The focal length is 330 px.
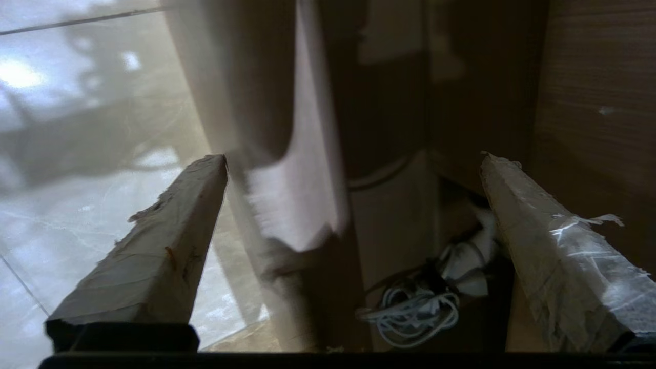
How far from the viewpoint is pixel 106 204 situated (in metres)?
0.442

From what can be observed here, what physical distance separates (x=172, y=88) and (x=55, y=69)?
12.2 cm

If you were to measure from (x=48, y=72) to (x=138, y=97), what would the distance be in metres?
0.090

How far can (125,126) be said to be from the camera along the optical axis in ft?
1.396

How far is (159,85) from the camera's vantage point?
0.428 m

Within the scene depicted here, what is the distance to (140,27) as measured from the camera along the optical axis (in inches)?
15.79

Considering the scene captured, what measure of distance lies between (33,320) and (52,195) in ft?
0.638

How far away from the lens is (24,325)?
45.9 centimetres

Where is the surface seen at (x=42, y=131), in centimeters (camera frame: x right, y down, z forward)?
(-34.3, -6.3, 39.0)

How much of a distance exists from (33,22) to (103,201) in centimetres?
21.5

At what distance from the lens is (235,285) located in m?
0.552

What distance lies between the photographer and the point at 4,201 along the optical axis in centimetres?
39.8

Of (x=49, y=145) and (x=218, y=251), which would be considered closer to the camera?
(x=49, y=145)

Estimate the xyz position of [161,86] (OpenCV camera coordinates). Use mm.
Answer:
(-221, -128, 430)

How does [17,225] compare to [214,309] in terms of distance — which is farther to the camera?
[214,309]

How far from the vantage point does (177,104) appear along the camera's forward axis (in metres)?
0.446

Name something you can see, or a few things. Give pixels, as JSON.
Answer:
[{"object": "hair dryer", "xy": [474, 261]}]
